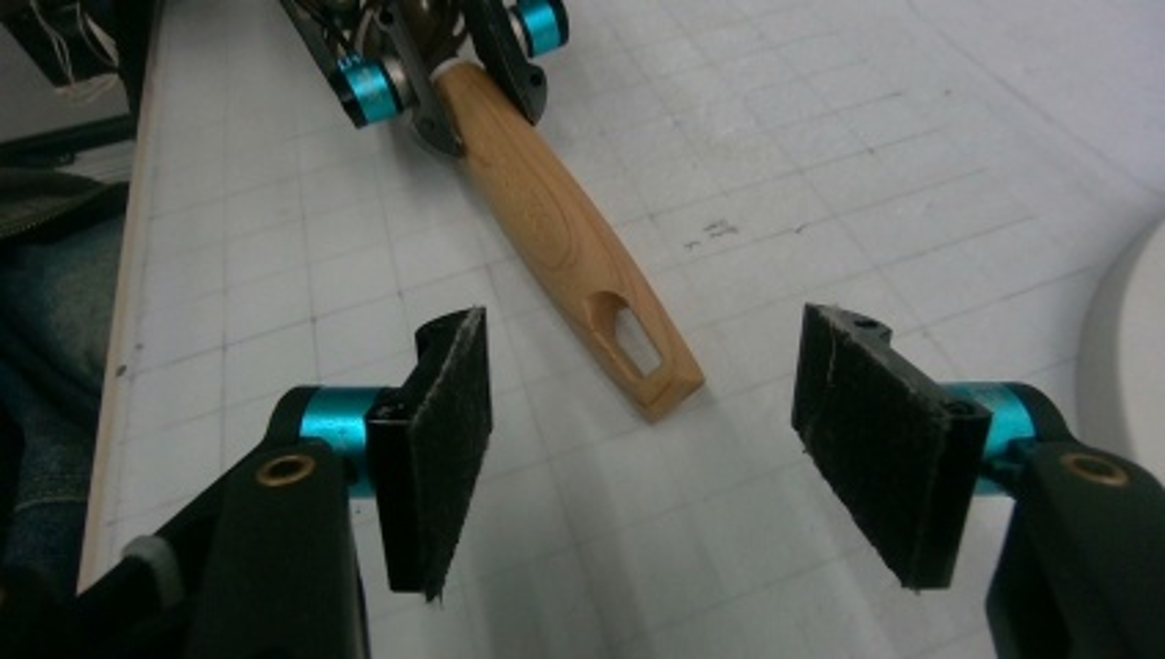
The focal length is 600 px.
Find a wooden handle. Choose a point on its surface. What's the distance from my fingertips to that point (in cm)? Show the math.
Where the fingertips would meet: pixel (630, 363), depth: about 11.2 cm
Wooden handle: pixel (575, 256), depth: about 14.3 cm
Forward = object depth - fingertip depth = 14.3 - 11.2 = 3.1 cm
Right of the fingertips: about -1.1 cm
Down from the fingertips: about -2.4 cm
Distance = sqrt(forward^2 + right^2 + down^2) = sqrt(3.1^2 + (-1.1)^2 + (-2.4)^2) = 4.1 cm
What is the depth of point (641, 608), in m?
0.115
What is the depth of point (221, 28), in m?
0.245
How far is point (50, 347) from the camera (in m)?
0.269
